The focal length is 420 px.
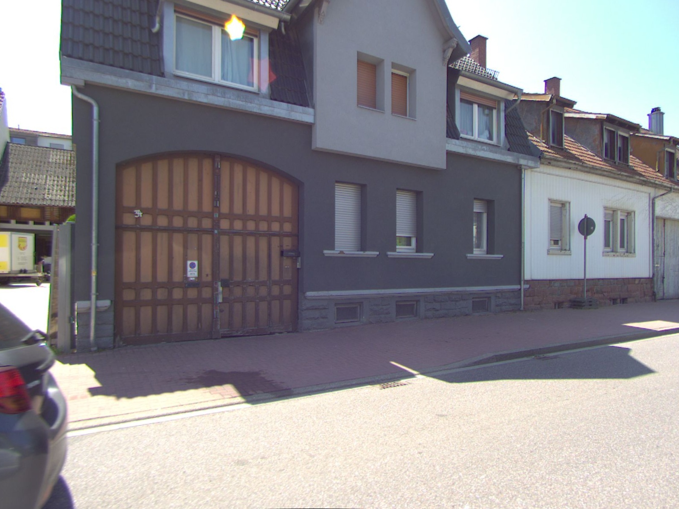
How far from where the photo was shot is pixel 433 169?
36.1 feet

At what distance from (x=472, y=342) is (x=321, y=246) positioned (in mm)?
3563

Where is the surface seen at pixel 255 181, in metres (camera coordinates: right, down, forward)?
(-1.74, -1.44, 8.54)

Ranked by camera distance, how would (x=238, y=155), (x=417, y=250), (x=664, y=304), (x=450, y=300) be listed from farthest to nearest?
(x=664, y=304) → (x=450, y=300) → (x=417, y=250) → (x=238, y=155)

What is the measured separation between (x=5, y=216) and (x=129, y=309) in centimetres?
1786

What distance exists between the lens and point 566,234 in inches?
572

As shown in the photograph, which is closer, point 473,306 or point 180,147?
point 180,147

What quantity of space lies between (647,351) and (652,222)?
13.8m

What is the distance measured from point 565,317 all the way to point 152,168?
34.3 ft

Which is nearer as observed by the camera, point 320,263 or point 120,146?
point 120,146

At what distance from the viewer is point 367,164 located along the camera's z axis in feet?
32.0

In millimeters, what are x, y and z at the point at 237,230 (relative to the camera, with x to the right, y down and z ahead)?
(-2066, -466, 8312)

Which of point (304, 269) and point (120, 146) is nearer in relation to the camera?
point (120, 146)

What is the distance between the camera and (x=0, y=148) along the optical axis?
21.4 m

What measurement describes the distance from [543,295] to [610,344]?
18.4 feet

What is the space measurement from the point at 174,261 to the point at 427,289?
6237 millimetres

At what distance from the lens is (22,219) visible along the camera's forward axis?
69.2 feet

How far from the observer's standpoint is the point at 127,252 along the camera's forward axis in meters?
7.22

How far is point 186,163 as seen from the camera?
25.6 ft

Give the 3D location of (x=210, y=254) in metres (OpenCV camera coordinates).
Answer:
(-2.53, -0.01, 8.05)

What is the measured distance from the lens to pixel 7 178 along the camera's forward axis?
1980 cm

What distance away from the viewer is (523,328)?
30.5ft

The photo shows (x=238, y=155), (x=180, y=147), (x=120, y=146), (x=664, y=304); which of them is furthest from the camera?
(x=664, y=304)
